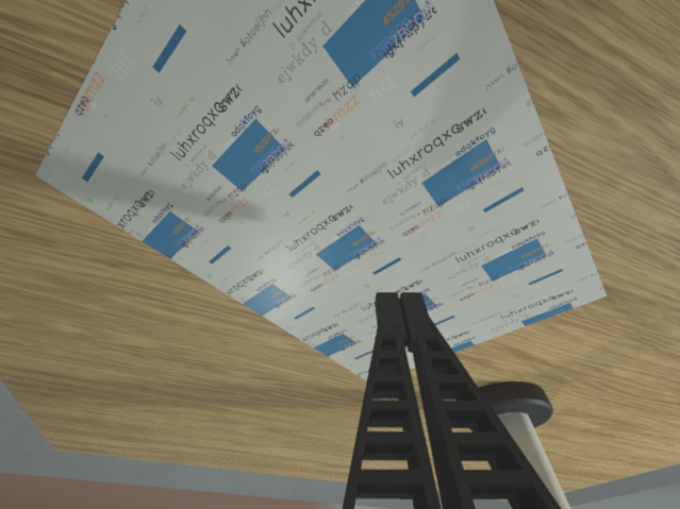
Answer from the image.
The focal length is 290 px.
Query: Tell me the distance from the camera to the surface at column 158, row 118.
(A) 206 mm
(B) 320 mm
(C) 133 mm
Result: C
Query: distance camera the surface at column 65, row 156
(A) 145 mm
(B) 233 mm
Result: A
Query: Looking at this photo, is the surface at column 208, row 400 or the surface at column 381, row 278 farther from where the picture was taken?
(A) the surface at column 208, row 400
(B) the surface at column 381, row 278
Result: A
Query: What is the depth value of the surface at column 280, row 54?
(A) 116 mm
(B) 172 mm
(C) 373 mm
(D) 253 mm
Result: A
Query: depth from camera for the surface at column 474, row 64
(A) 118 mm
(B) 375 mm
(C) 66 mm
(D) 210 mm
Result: A
